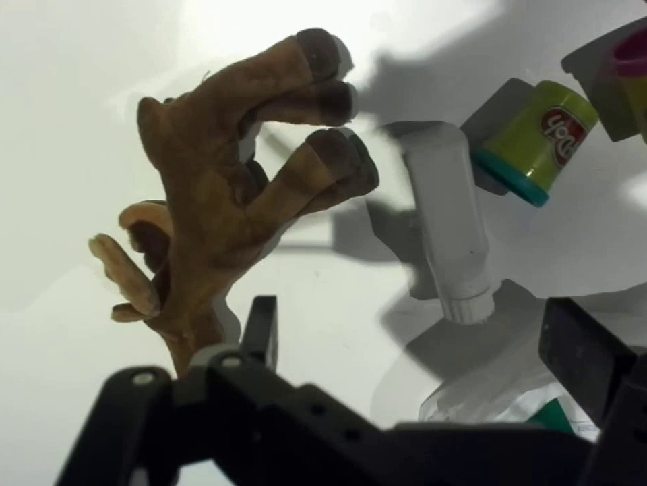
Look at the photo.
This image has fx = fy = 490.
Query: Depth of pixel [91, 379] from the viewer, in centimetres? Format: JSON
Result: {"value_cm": 40.5}
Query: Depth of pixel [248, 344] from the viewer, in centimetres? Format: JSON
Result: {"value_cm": 12.6}
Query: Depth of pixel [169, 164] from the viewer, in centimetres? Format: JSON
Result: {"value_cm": 27.9}
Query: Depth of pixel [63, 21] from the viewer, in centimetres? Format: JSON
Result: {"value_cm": 29.9}
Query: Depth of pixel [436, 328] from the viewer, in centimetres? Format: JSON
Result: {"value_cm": 36.0}
